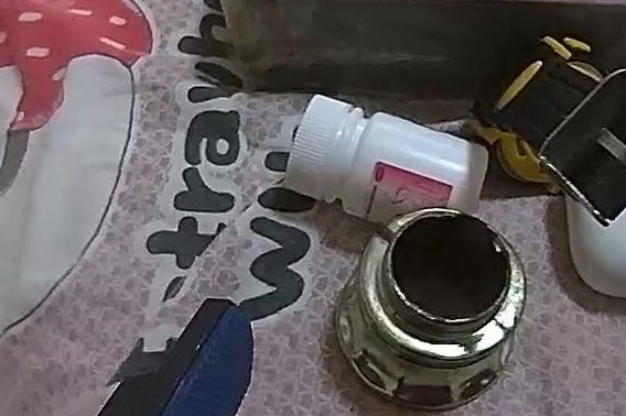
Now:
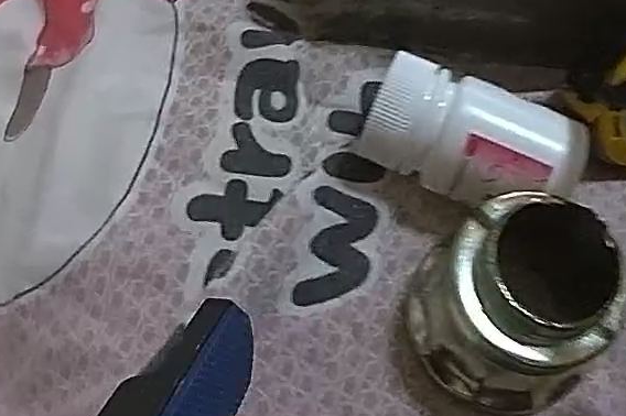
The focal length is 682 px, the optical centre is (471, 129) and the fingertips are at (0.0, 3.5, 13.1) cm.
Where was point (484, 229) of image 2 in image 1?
[386, 243]
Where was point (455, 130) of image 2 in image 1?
[365, 160]
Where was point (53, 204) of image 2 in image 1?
[35, 246]
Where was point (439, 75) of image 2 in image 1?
[350, 113]
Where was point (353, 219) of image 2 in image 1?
[287, 244]
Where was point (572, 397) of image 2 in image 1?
[491, 393]
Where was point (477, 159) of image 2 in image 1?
[385, 183]
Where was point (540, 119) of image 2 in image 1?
[443, 145]
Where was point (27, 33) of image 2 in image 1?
[7, 101]
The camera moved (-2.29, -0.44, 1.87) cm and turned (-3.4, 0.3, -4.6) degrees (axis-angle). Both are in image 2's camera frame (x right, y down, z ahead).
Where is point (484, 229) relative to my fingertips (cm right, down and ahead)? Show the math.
Same point in image 1: (386, 243)
Lens distortion: small
Without the rotation = (386, 243) rotated by (3.4, -0.3, 4.6) degrees = (376, 195)
Parallax in x = 376 - 484 = -108 px
Pixels from centre = 376 - 471 = -95 px
Depth = (focal length * move right - pixels from centre * move ahead) / parallax = (682 * (-2.29) - (-95) * 1.87) / (-108) = (-1561.78 - (-177.65)) / (-108) = -1384.13 / (-108) = 12.8 cm
Right of the camera = (x - centre x) * depth / focal length = (484 - 471) * 12.8 / 682 = 0.2 cm
Down from the camera = (y - centre y) * depth / focal length = (229 - 129) * 12.8 / 682 = 1.9 cm
From the fingertips = (right, down, depth) - fingertips = (0.2, 1.9, 12.8) - (0.0, 3.5, 13.1) = (0.2, -1.6, -0.3) cm
Between the fingers? maybe
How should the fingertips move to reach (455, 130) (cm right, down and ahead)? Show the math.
Same point in image 1: (365, 160)
Lens distortion: small
Without the rotation = (365, 160) rotated by (3.4, -0.3, 4.6) degrees = (361, 111)
Parallax in x = 361 - 455 = -94 px
Pixels from centre = 361 - 471 = -110 px
Depth = (focal length * move right - pixels from centre * move ahead) / parallax = (682 * (-2.29) - (-110) * 1.87) / (-94) = (-1561.78 - (-205.7)) / (-94) = -1356.08 / (-94) = 14.4 cm
Right of the camera = (x - centre x) * depth / focal length = (455 - 471) * 14.4 / 682 = -0.3 cm
Down from the camera = (y - centre y) * depth / focal length = (130 - 129) * 14.4 / 682 = 0.0 cm
From the fingertips = (right, down, depth) - fingertips = (-0.3, 0.0, 14.4) - (0.0, 3.5, 13.1) = (-0.3, -3.5, 1.3) cm
Between the fingers? no
